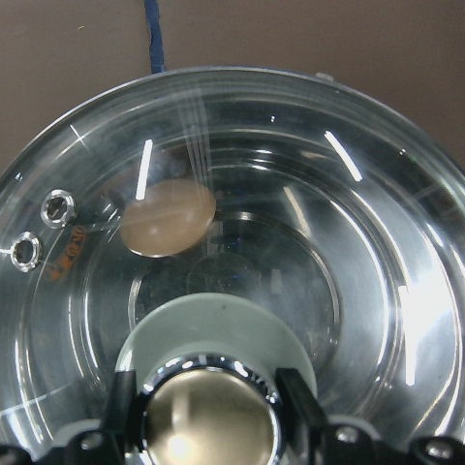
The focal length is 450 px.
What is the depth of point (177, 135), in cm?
21.7
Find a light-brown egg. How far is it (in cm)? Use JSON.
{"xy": [169, 216], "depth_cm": 26.8}
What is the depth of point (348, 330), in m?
0.269
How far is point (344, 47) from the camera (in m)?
0.310
